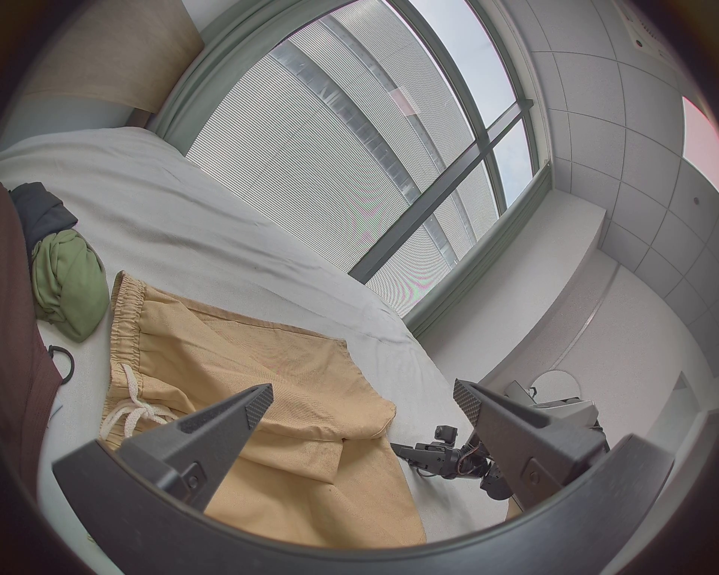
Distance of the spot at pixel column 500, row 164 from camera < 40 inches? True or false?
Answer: false
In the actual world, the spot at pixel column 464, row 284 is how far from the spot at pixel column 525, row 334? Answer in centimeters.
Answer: around 79.6 centimeters
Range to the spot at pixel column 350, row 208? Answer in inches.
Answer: around 49.7 inches
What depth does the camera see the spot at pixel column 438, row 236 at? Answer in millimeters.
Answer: around 1576 millimeters
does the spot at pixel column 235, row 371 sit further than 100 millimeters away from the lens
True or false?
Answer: true
